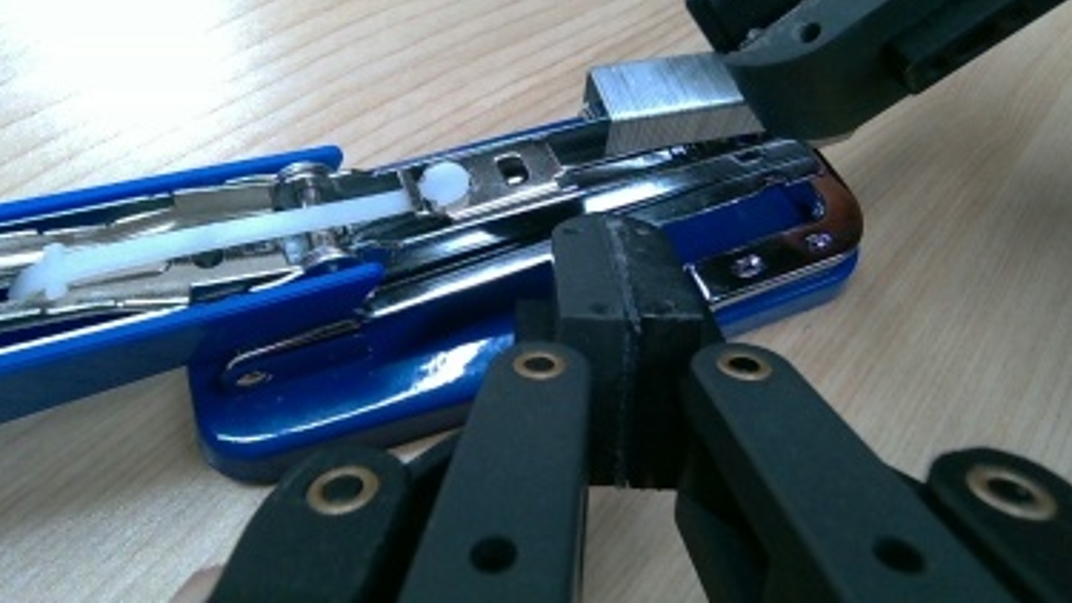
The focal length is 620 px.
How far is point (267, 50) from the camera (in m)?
0.15
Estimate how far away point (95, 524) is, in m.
0.09
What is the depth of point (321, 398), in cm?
9.7
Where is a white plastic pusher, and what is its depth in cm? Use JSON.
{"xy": [70, 267], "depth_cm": 7.9}
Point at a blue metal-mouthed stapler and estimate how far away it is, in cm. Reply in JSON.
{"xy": [298, 275], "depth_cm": 8.5}
